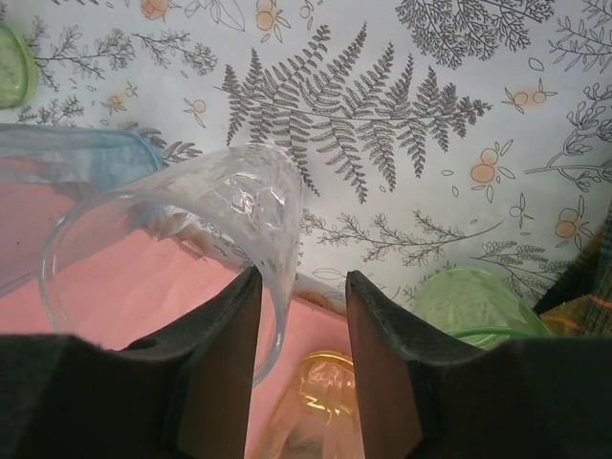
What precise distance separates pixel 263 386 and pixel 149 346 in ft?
0.823

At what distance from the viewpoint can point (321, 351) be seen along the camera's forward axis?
27.6cm

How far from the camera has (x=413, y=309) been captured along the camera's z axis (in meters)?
0.249

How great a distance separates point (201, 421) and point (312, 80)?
0.656ft

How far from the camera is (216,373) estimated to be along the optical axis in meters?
0.075

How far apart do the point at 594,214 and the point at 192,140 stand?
0.816ft

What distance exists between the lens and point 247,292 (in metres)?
0.114

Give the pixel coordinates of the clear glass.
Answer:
[220,206]

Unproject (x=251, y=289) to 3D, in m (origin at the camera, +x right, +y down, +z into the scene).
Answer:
(-0.018, 0.019, 0.119)

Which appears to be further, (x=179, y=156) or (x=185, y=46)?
(x=179, y=156)

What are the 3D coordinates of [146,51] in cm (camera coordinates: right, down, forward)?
(-10.4, -11.4, 24.1)

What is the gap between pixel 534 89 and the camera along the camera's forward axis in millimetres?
199

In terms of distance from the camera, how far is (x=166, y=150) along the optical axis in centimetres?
25.9

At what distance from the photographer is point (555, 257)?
0.223m

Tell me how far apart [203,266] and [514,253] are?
0.673ft

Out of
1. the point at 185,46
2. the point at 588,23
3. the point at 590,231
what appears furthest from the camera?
the point at 185,46

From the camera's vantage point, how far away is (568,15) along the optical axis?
18.6 centimetres

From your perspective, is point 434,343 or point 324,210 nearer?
point 434,343
